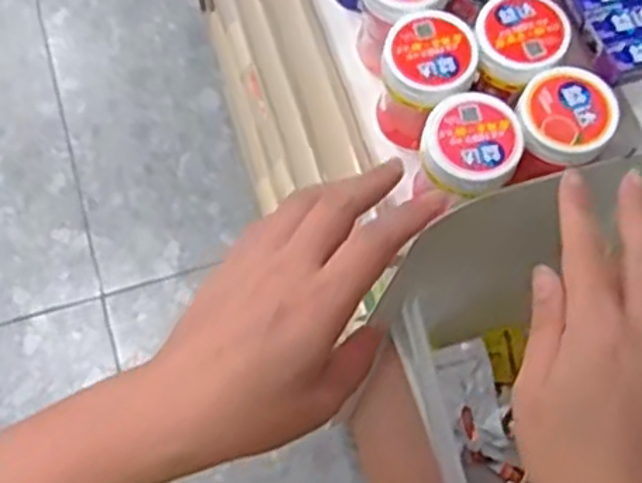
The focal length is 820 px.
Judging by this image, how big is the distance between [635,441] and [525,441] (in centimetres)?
4.2

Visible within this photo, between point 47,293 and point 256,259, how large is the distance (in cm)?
108.6

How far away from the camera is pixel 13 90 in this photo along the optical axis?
1516 millimetres

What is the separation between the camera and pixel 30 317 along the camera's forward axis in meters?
1.352

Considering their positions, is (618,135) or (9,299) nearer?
(618,135)

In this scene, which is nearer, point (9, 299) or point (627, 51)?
point (627, 51)

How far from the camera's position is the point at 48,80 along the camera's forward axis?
1.520 m

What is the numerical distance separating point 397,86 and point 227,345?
0.205 metres

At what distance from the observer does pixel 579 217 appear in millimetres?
371

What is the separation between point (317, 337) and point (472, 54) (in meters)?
0.213

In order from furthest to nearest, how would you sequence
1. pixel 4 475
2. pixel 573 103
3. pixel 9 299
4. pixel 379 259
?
1. pixel 9 299
2. pixel 573 103
3. pixel 379 259
4. pixel 4 475

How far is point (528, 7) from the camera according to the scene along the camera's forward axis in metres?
0.483

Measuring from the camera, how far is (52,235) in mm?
1400

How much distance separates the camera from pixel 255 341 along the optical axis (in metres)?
0.341

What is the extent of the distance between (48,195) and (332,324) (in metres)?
1.178

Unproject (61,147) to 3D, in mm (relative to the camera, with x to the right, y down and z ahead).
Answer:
(-469, -170, 1470)

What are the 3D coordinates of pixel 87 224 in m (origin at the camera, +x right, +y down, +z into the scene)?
(-0.406, -0.030, 1.428)

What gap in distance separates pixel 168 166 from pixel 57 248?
0.236 metres

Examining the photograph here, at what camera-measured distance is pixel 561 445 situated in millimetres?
328

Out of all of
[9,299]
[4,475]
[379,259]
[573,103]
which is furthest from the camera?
[9,299]

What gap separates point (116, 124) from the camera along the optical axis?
4.855 ft

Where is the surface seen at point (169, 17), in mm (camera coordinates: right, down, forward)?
(-292, -431, 1562)

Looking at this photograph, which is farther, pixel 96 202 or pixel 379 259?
pixel 96 202
